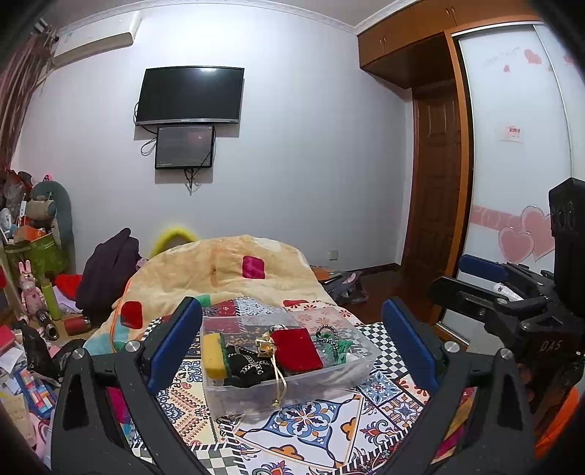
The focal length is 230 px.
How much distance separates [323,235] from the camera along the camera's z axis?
1913 mm

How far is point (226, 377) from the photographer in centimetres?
22.3

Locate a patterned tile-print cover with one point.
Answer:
(311, 430)

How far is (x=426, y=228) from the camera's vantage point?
1.929 m

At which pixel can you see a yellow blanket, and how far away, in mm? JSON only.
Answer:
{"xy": [227, 270], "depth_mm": 765}

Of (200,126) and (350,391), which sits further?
(200,126)

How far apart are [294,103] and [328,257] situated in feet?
4.403

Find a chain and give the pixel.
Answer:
[248, 365]

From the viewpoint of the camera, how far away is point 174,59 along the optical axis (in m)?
1.087

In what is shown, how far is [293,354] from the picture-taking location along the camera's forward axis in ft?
0.895

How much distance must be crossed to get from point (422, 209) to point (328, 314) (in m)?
2.015

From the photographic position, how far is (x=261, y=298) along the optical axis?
2.202 feet

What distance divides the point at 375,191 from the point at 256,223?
3.797 feet

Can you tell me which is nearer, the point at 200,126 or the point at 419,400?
the point at 419,400

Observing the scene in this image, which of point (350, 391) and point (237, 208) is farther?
point (237, 208)

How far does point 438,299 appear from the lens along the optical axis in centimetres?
11.9

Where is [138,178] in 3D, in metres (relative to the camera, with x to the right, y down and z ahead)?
(-1.070, -0.399, 1.246)

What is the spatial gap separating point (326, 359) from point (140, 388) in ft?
0.974

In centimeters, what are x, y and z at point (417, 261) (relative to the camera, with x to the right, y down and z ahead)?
(128.0, 25.8, 205.1)

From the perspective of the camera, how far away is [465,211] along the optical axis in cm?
99.1
